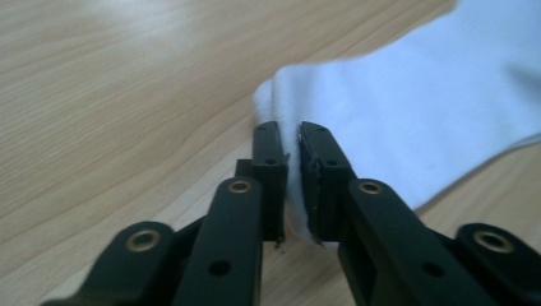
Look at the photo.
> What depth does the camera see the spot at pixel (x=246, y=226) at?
I'd say 0.062 m.
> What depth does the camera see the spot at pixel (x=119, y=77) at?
I'd say 0.158 m.
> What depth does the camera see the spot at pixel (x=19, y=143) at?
I'd say 0.138 m.
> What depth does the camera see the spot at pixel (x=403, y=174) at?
I'd say 0.122 m.
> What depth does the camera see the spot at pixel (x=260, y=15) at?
I'd say 0.183 m.
